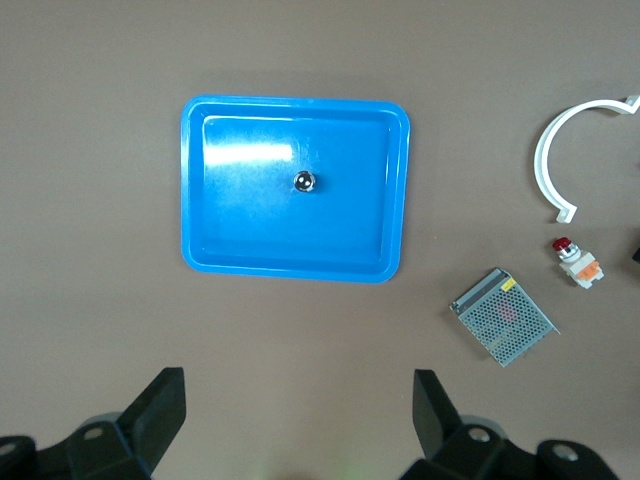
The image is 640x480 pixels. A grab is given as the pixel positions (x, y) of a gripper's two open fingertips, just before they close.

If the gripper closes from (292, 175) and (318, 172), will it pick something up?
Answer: Yes

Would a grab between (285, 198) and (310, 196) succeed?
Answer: No

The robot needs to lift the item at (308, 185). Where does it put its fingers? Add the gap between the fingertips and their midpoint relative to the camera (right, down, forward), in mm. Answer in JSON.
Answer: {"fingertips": [[290, 181], [322, 181]], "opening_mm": 48, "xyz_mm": [-25, -94, 580]}

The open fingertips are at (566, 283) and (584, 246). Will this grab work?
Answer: Yes

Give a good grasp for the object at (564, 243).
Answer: [[556, 272], [588, 248]]

